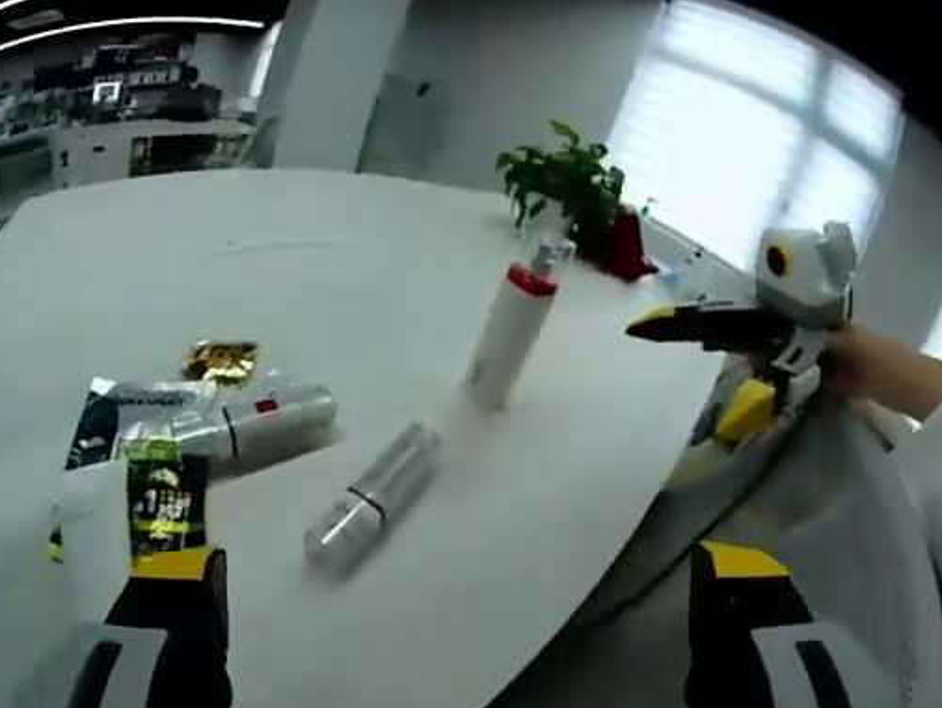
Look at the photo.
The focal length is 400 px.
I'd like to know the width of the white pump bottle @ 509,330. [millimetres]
It measures about 45 mm.
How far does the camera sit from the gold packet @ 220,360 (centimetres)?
Looks like 30.7 cm.
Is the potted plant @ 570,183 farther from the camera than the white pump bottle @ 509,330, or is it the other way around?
Farther: the potted plant
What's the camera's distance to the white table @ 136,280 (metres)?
It's about 0.355 m away.
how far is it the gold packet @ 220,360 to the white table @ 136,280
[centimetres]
~21.4 cm
